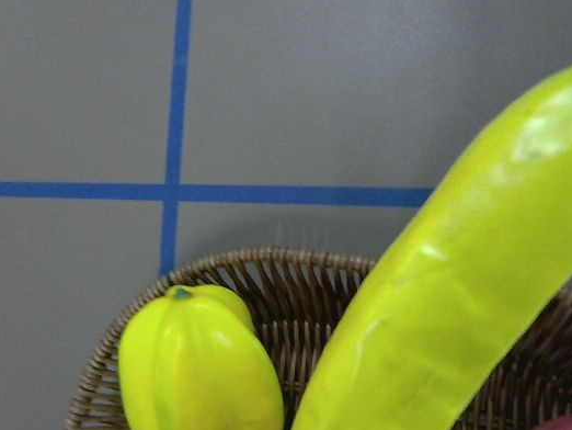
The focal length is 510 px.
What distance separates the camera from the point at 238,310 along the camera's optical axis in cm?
22.5

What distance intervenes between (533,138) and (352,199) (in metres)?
0.14

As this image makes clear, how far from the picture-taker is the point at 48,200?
332mm

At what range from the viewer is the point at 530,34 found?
0.26 metres

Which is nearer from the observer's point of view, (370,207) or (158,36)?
(370,207)

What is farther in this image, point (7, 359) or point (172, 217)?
point (7, 359)

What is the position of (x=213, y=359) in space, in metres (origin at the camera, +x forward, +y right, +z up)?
(0.206, -0.030, -0.059)

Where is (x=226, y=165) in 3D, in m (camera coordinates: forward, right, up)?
(0.297, -0.035, 0.029)

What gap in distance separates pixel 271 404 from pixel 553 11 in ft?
0.77

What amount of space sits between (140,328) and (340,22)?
0.20 meters

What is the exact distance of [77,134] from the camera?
1.083 feet

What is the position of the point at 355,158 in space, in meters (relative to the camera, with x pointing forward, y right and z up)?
(0.275, 0.038, 0.031)

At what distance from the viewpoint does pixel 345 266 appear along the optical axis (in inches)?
8.81

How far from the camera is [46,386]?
1.042ft

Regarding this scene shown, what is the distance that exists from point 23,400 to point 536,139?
33.0 centimetres

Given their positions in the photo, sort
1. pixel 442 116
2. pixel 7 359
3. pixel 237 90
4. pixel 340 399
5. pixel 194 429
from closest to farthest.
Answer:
pixel 340 399 < pixel 194 429 < pixel 442 116 < pixel 237 90 < pixel 7 359

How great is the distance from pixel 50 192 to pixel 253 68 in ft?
0.51

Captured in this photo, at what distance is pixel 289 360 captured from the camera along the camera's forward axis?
26.5 centimetres

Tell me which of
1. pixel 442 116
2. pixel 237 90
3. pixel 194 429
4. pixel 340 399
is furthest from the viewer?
pixel 237 90

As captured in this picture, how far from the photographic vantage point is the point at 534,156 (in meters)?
0.13

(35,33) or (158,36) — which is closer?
(158,36)

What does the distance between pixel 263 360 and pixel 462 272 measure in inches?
4.56

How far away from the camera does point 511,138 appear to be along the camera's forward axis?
13.7 centimetres
